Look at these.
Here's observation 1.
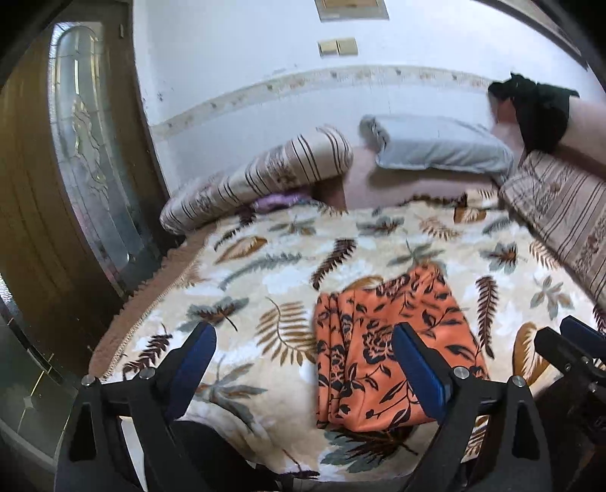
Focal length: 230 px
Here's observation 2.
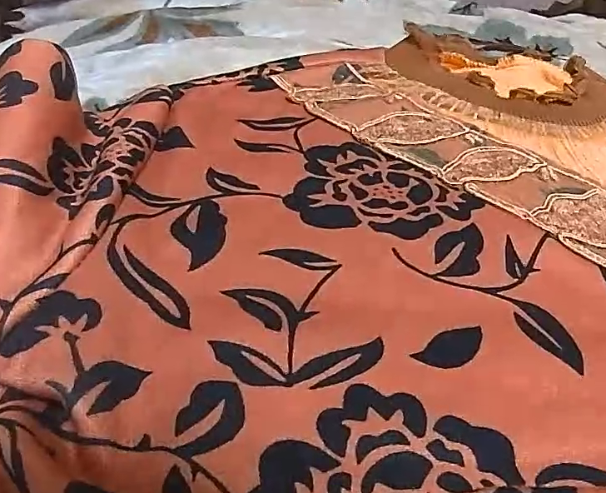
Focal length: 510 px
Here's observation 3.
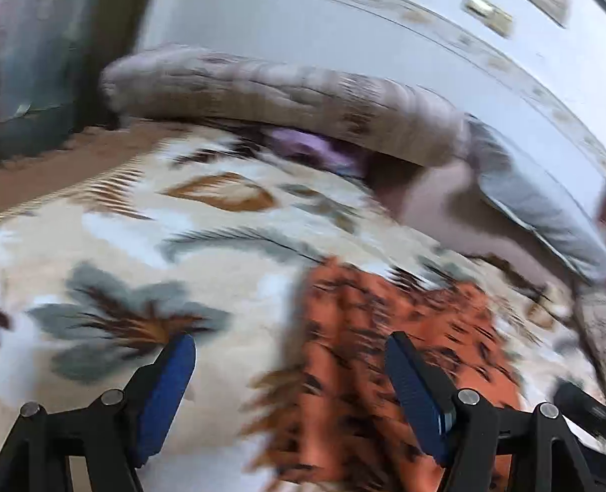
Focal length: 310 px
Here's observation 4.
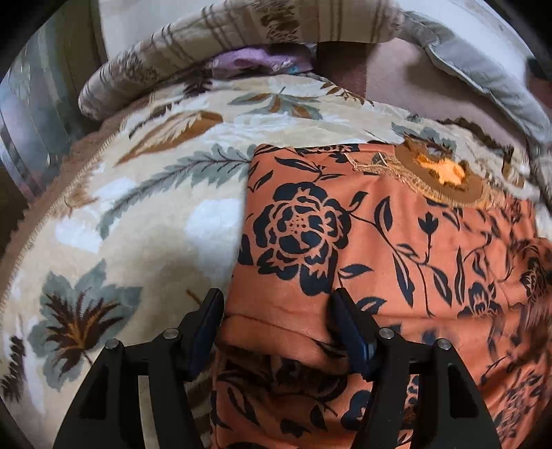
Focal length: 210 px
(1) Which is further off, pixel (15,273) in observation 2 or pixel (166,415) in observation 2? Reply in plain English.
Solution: My answer is pixel (15,273) in observation 2.
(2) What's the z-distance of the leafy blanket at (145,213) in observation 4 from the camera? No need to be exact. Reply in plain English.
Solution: Maybe 0.17 m.
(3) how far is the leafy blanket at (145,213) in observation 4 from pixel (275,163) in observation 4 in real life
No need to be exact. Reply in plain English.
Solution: Around 0.13 m.
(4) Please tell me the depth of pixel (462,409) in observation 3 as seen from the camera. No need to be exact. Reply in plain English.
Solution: Around 0.07 m.
